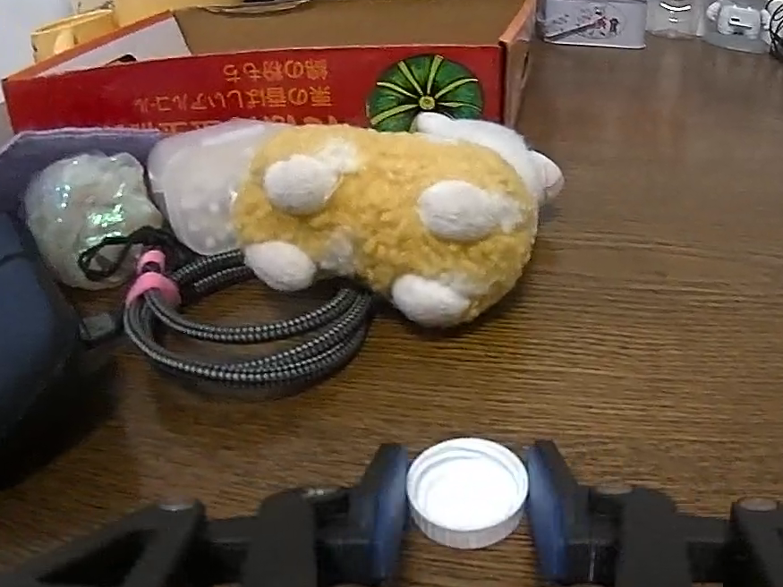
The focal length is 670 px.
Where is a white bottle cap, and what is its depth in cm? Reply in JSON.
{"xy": [466, 492], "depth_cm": 14.3}
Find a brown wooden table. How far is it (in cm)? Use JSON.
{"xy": [779, 302], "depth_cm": 24.3}
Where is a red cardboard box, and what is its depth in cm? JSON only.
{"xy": [260, 88], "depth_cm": 32.4}
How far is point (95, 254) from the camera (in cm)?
23.4
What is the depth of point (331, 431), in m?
0.191
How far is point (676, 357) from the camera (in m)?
0.217
